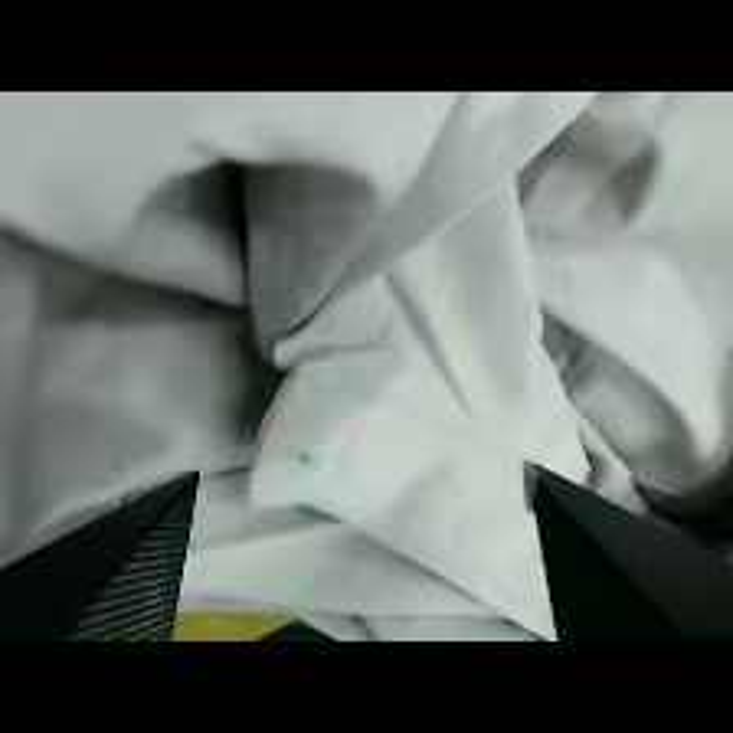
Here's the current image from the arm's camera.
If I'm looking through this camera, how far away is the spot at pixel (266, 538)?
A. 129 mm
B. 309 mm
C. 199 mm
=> C
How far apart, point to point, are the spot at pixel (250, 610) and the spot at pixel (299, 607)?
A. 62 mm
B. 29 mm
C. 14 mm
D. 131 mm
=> C
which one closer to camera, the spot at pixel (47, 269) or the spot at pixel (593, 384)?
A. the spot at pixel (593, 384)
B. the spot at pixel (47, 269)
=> B
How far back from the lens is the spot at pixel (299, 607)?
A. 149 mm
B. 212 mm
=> B
